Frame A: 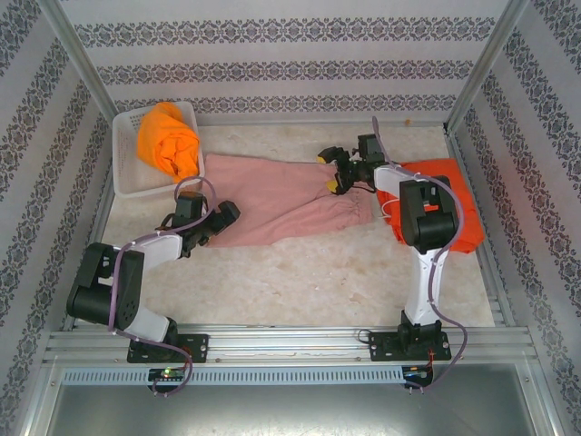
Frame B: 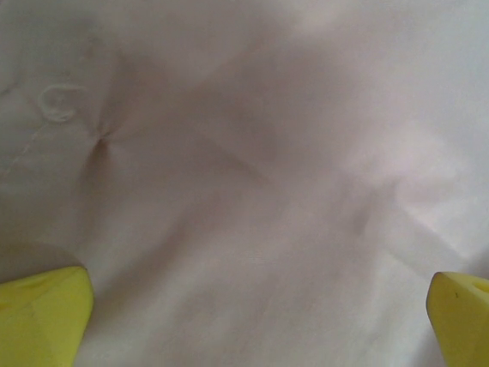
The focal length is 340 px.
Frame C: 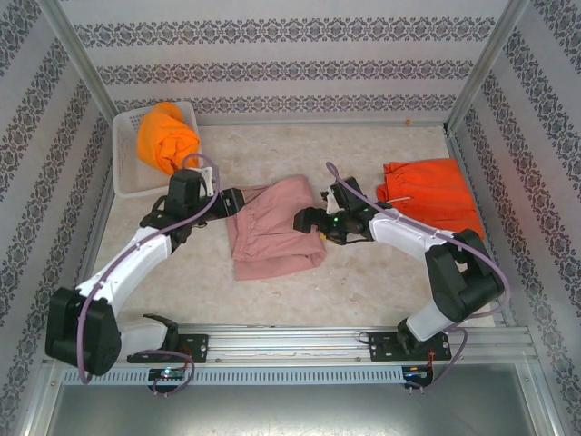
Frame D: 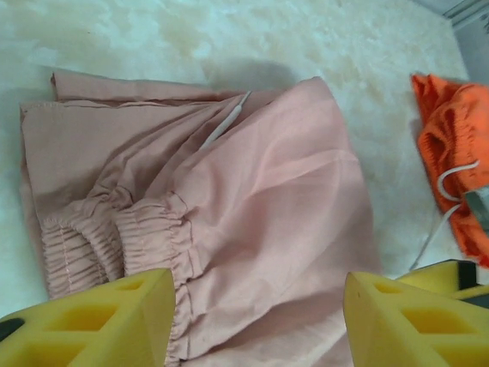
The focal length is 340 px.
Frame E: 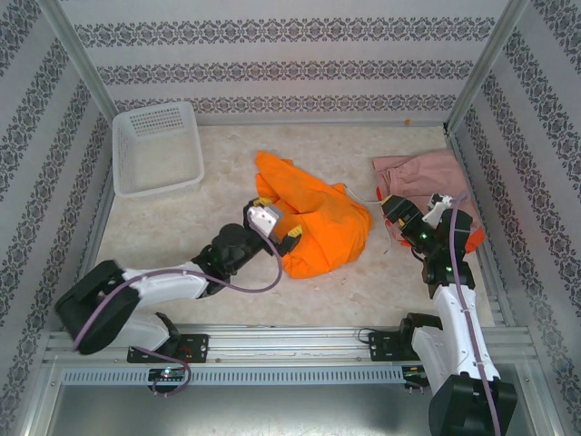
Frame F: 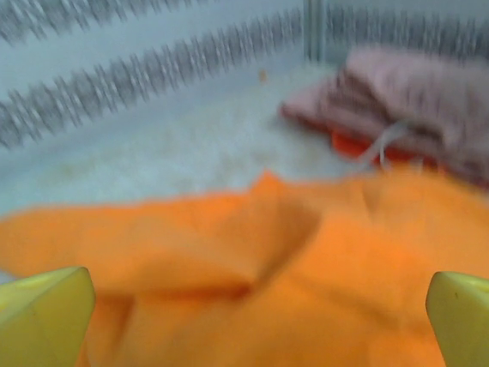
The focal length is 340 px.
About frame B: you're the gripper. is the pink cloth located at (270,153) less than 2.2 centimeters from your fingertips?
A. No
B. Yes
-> A.
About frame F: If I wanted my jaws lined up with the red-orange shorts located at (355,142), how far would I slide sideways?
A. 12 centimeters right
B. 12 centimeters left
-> A.
